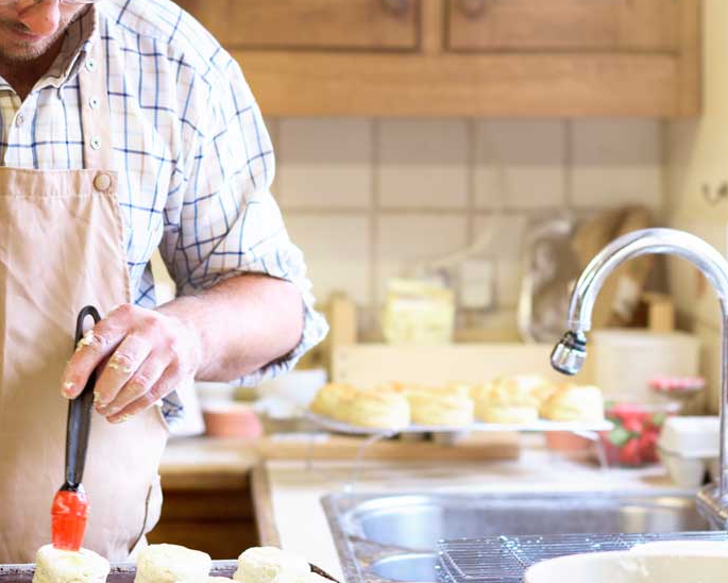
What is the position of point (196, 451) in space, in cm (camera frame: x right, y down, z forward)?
(-25, 24, 226)

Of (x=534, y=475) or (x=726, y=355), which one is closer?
(x=726, y=355)

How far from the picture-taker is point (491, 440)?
2.31 meters

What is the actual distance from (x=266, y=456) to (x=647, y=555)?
1.20m

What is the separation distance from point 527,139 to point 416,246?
0.28 meters

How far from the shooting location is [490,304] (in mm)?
2788

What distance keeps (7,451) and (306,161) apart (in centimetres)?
144

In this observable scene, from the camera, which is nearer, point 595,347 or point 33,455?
point 33,455

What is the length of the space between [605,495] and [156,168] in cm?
84

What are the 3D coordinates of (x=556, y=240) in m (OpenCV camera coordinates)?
(0.35, -0.09, 2.76)

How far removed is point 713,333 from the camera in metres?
2.48

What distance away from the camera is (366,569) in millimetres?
1657

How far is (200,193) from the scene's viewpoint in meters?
1.55

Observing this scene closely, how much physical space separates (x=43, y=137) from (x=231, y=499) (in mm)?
902

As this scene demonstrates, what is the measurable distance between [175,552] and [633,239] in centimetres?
59

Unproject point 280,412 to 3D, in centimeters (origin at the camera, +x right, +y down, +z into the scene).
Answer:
(-13, 19, 241)

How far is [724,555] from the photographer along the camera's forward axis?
42.6 inches

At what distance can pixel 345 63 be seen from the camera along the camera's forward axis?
8.02 ft

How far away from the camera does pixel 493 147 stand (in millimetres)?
2790

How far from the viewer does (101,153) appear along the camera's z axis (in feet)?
4.80

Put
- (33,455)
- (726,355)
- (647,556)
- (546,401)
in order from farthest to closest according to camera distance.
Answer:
(546,401), (726,355), (33,455), (647,556)

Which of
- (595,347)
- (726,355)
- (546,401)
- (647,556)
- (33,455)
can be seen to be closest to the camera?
(647,556)

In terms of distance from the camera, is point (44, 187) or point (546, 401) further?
point (546, 401)
